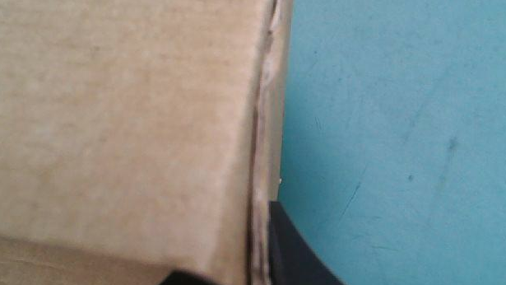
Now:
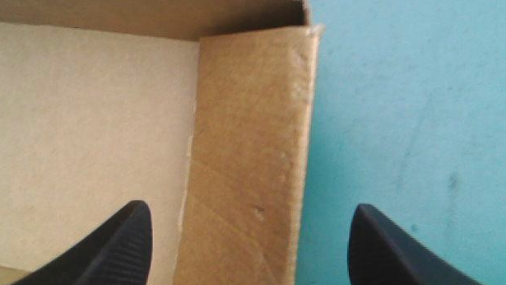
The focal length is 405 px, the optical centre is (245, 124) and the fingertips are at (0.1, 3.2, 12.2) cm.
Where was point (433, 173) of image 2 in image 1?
[436, 134]
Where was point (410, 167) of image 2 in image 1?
[417, 126]
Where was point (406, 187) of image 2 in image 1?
[411, 142]
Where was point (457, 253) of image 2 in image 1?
[442, 206]
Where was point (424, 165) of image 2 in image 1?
[430, 126]
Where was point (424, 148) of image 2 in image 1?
[433, 112]
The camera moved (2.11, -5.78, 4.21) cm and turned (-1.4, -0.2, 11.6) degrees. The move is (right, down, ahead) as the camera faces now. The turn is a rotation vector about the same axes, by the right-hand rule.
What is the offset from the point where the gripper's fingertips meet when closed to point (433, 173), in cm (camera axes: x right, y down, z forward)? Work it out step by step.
Same point in image 1: (436, 134)
Lens distortion: small
Corrected for the turn = (436, 134) rotated by (1.4, 0.2, -11.6) degrees = (435, 85)
Disparity in y = 85 - 173 = -88 px
Pixels from centre = 85 - 124 = -39 px
Depth = (focal length · move down - pixels from centre · move ahead) / disparity = (405 · (-5.78) - (-39) · 4.21) / (-88) = (-2340.9 - (-164.19)) / (-88) = -2176.71 / (-88) = 24.7 cm
Right of the camera ≈ 11.3 cm
Down from the camera ≈ 3.0 cm
Offset = (right, down, depth) - fingertips = (11.3, 3.0, 24.7) - (0.1, 3.2, 12.2) = (11.2, -0.2, 12.5) cm
Would closing now pinch that exact spot? no
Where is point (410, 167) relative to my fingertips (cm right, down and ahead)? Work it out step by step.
Same point in image 1: (417, 126)
Lens distortion: small
Corrected for the turn = (417, 126) rotated by (1.4, 0.2, -11.6) degrees = (415, 81)
Disparity in y = 81 - 167 = -86 px
Pixels from centre = 81 - 124 = -43 px
Depth = (focal length · move down - pixels from centre · move ahead) / disparity = (405 · (-5.78) - (-43) · 4.21) / (-86) = (-2340.9 - (-181.03)) / (-86) = -2159.87 / (-86) = 25.1 cm
Right of the camera = (x - centre x) · depth / focal length = (410 - 245) · 25.1 / 405 = 10.2 cm
Down from the camera = (y - centre y) · depth / focal length = (167 - 124) · 25.1 / 405 = 2.7 cm
Offset = (right, down, depth) - fingertips = (10.2, 2.7, 25.1) - (0.1, 3.2, 12.2) = (10.1, -0.5, 12.9) cm
Would closing now pinch that exact spot? no
